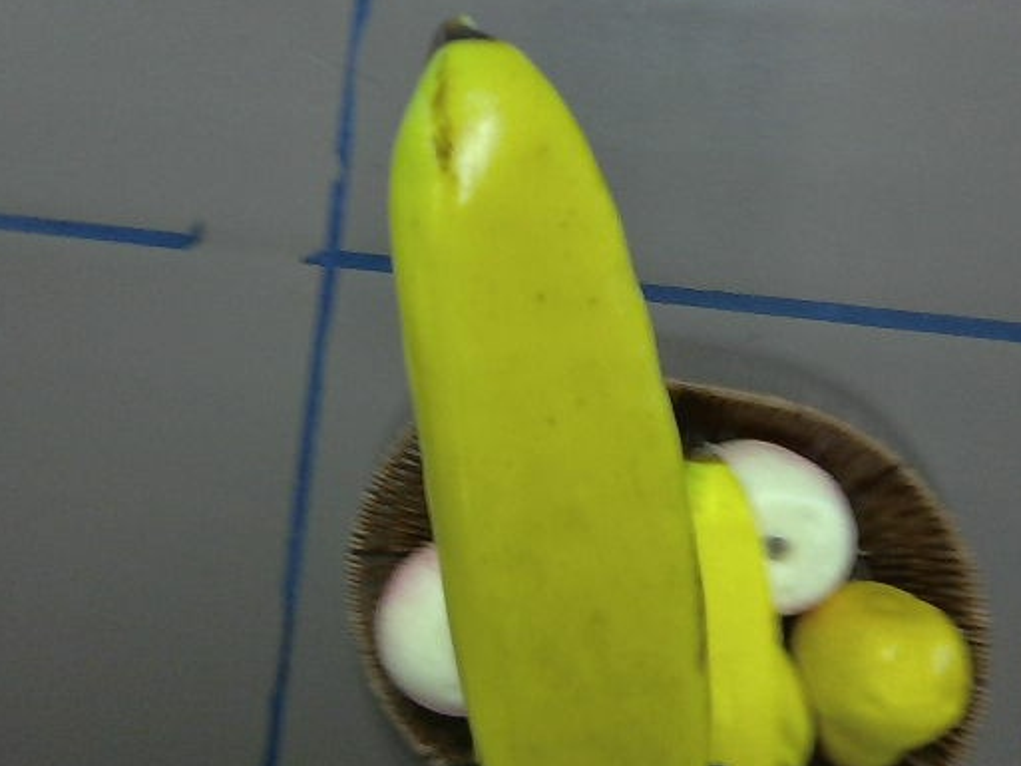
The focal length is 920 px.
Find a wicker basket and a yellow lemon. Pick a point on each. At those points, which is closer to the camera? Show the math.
Wicker basket: at (908, 540), depth ≈ 45.0 cm
Yellow lemon: at (882, 655), depth ≈ 40.0 cm
Comparison: 40.0 < 45.0
Closer: yellow lemon
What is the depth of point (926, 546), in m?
0.44
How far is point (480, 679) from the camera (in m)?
0.13
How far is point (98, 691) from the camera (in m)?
0.55
